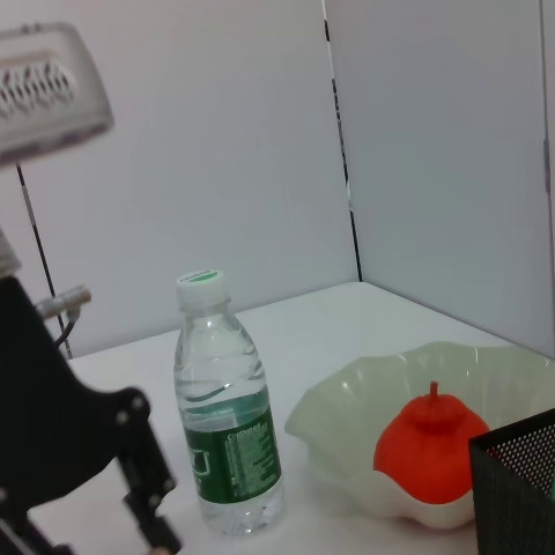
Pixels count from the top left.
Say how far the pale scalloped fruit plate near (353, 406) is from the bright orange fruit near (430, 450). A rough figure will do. 13 cm.
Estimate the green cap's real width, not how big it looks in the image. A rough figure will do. 3 cm.
